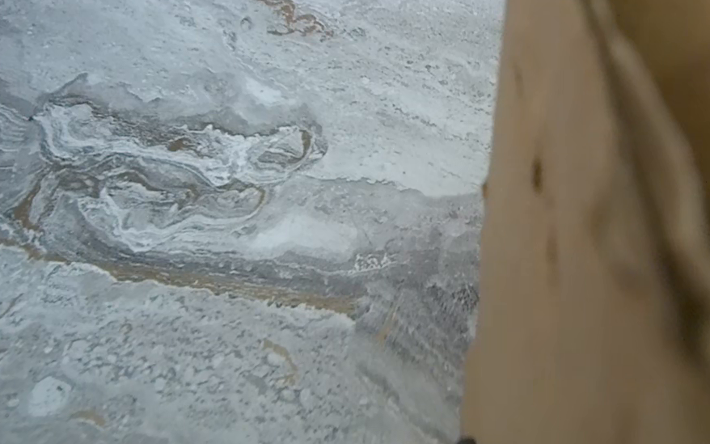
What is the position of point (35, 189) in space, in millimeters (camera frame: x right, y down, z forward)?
(-105, -13, 221)

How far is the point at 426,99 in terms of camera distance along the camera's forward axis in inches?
8.80

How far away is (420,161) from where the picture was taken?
21.1 cm

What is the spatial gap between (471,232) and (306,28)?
0.380 feet

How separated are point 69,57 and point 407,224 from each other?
0.152 m

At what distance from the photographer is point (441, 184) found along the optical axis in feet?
0.674

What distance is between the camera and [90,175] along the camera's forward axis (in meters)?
0.221

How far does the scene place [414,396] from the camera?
0.175 metres

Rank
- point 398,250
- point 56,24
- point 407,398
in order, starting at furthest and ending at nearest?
point 56,24 → point 398,250 → point 407,398

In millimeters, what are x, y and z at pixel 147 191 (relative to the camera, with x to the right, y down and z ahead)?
(-69, -12, 216)

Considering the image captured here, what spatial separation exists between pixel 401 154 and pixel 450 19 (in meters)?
0.074

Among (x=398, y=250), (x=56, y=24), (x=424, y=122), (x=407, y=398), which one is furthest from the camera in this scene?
(x=56, y=24)

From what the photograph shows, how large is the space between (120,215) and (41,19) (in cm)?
10.1

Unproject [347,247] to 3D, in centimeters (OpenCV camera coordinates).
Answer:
(-0.1, 0.8, 19.9)

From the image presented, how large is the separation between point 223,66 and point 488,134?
112mm

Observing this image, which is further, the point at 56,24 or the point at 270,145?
the point at 56,24

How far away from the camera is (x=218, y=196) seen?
21.3cm

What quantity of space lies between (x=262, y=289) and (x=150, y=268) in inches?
1.46

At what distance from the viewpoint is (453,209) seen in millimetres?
201

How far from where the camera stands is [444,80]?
22.7 centimetres

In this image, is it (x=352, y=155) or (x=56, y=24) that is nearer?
(x=352, y=155)

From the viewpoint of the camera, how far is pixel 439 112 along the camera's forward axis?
0.221m

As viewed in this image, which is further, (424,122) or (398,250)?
(424,122)
